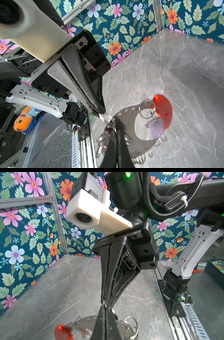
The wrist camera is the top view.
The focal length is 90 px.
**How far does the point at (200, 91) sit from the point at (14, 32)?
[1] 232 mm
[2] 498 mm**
2

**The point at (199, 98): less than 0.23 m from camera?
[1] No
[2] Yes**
1

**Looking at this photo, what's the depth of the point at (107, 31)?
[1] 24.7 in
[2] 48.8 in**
1

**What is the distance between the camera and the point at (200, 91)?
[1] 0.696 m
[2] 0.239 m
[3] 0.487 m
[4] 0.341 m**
4

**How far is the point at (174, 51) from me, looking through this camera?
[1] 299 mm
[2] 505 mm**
2

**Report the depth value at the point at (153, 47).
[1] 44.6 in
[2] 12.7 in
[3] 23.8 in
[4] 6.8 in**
3

